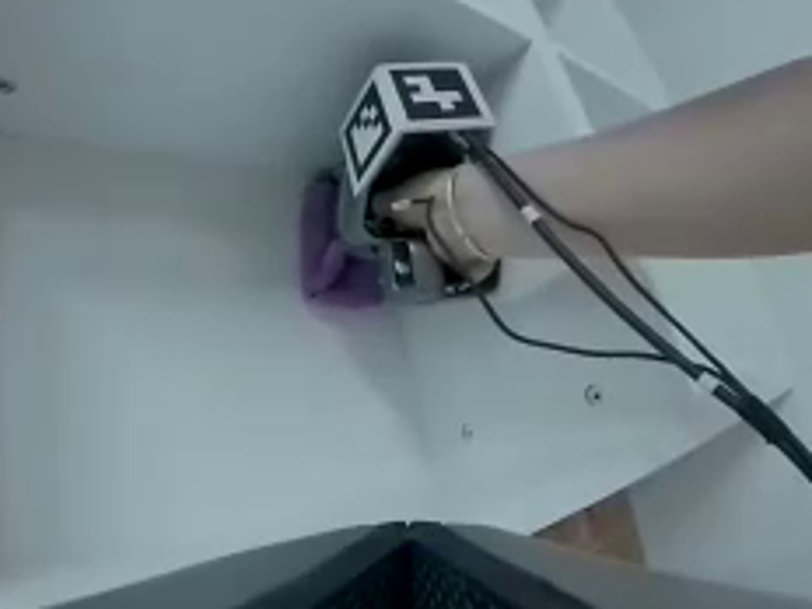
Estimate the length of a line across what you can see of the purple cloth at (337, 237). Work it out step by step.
True size ≈ 12.3 cm
Endpoints: (332, 175), (344, 304)
Size in pixels = √((344 - 332)² + (304 - 175)²) = 130 px
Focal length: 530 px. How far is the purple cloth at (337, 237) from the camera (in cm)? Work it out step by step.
Distance from the camera = focal length · true size / size in pixels = 530 · 12.3 / 130 = 50.1 cm
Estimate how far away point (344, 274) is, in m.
0.47
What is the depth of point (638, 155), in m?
0.26
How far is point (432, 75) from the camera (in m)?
0.34
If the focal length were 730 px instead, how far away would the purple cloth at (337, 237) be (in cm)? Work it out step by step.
Distance from the camera = focal length · true size / size in pixels = 730 · 12.3 / 130 = 69.1 cm
